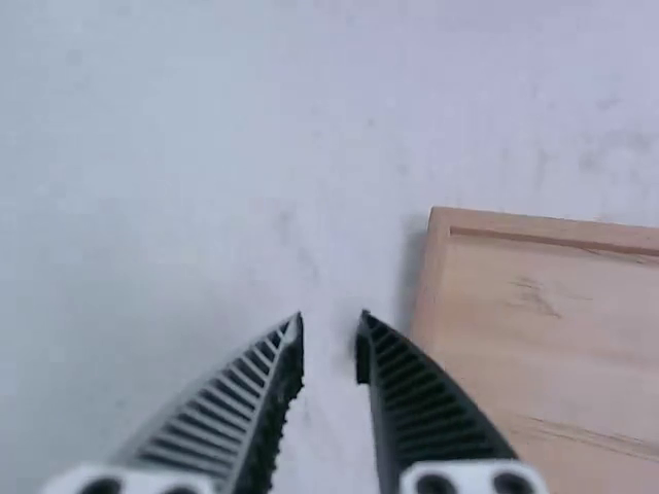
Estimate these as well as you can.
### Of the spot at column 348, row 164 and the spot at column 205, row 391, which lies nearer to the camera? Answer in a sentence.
Between the spot at column 348, row 164 and the spot at column 205, row 391, the one more in the foreground is the spot at column 205, row 391.

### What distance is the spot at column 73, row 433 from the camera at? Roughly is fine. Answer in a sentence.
In camera coordinates, the spot at column 73, row 433 has a depth of 21 centimeters.

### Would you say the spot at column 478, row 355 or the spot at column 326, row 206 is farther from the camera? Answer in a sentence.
Between the spot at column 478, row 355 and the spot at column 326, row 206, the more distant from the lens is the spot at column 326, row 206.

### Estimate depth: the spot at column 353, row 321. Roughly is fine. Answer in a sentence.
From the viewpoint of this photo, the spot at column 353, row 321 is 21 centimeters away.

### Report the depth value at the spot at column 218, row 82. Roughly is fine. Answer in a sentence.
The distance between the lens and the spot at column 218, row 82 is 28 centimeters.

